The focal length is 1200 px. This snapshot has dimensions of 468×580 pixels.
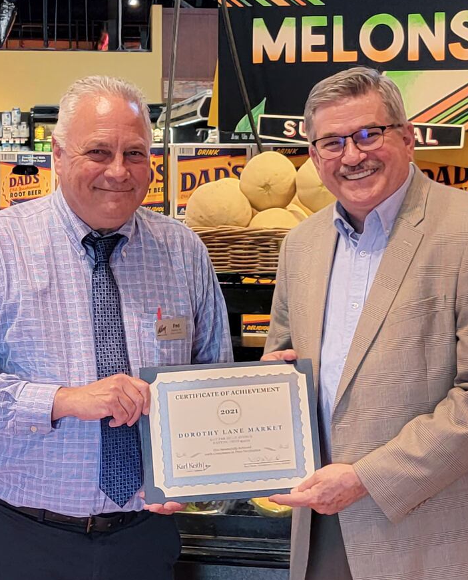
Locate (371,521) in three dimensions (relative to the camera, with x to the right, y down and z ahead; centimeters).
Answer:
(26, 43, 223)

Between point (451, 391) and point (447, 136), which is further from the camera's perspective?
point (447, 136)

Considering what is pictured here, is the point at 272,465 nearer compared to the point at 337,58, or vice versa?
the point at 272,465

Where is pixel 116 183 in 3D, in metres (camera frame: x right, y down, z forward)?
(-0.22, -0.20, 2.30)

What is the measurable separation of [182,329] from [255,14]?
1528 mm

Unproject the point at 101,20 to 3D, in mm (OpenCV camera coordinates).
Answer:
(-2840, -5759, 26379)

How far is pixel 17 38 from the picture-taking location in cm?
2664

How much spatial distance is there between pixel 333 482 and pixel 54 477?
1.75 feet

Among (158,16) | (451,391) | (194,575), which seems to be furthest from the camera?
(158,16)

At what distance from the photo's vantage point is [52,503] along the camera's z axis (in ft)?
7.45

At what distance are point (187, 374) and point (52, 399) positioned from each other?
0.26 m

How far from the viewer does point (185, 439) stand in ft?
7.37

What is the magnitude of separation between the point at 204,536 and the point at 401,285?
0.96 meters

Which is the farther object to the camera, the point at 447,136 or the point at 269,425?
the point at 447,136

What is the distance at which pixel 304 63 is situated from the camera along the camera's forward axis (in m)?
3.62

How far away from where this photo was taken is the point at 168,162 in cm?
352

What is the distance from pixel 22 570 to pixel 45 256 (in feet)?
1.99

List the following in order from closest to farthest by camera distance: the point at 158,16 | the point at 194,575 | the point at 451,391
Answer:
the point at 451,391 → the point at 194,575 → the point at 158,16

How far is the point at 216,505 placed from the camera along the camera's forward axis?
2.90 m

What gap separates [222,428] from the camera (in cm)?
225

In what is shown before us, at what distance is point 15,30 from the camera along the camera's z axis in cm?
2665

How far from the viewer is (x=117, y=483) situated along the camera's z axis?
7.56 ft

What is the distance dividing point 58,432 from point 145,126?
2.00ft
